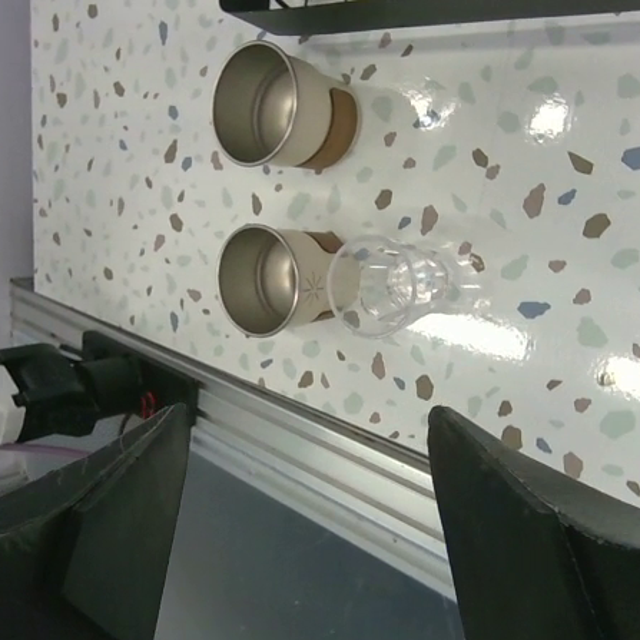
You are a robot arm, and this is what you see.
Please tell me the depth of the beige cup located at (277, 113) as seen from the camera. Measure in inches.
16.6 in
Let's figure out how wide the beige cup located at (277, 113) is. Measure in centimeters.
6.6 cm
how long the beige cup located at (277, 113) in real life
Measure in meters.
0.101 m
